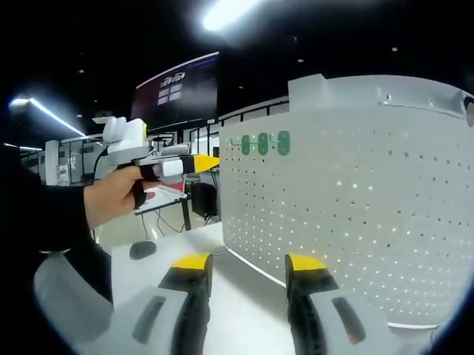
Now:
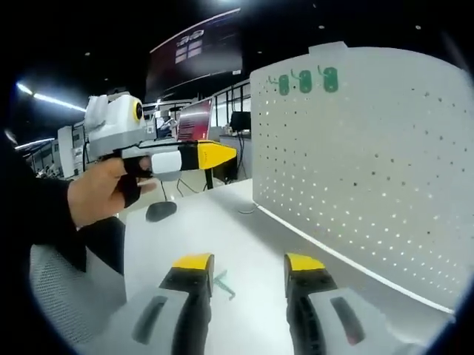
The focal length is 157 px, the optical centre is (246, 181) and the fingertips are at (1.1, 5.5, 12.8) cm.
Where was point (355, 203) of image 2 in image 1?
[320, 243]
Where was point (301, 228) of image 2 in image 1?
[269, 269]
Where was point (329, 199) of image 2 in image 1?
[296, 239]
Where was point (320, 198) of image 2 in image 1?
[287, 239]
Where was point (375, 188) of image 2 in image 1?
[339, 229]
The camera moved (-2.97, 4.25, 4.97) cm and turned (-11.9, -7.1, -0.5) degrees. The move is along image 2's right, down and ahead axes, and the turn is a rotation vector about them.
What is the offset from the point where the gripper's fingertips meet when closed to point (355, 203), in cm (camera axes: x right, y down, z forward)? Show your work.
In image 1: (320, 243)
Lens distortion: too large to triangulate
Depth by eye ≈ 20.4 cm
Right of the camera ≈ 17.4 cm
Down from the camera ≈ 3.6 cm
From the fingertips = (right, down, depth) − fingertips = (17.4, 3.6, 20.4) − (1.1, 5.5, 12.8) = (16.3, -1.9, 7.6) cm
Between the fingers? no
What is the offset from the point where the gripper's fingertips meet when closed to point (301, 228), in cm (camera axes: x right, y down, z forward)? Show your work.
In image 1: (269, 269)
Lens distortion: too large to triangulate
Depth by eye ≈ 31.7 cm
Right of the camera ≈ 12.1 cm
Down from the camera ≈ 10.2 cm
From the fingertips = (right, down, depth) − fingertips = (12.1, 10.2, 31.7) − (1.1, 5.5, 12.8) = (11.0, 4.7, 18.9) cm
Between the fingers? no
